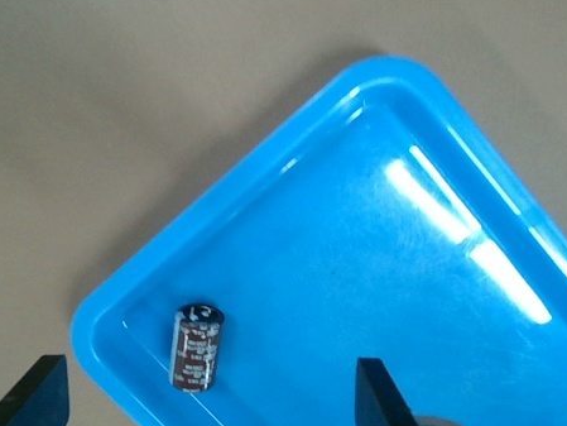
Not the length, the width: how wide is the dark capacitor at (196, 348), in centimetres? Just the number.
2.8

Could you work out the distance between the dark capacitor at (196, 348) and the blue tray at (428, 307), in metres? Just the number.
0.146

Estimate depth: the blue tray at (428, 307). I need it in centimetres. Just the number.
30.5

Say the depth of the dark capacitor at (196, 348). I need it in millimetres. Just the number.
289

